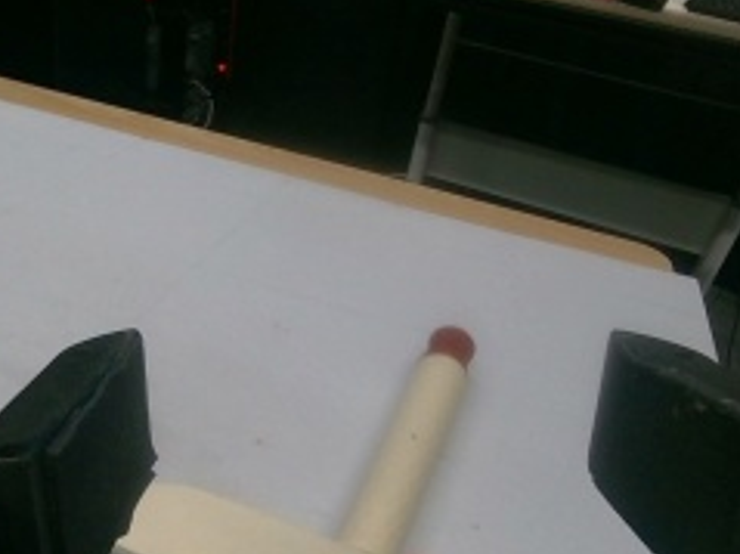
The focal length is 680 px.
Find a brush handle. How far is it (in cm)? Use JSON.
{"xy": [385, 509], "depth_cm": 24.4}
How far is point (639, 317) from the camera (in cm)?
39.1
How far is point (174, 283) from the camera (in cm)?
35.1
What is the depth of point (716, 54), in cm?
101.2
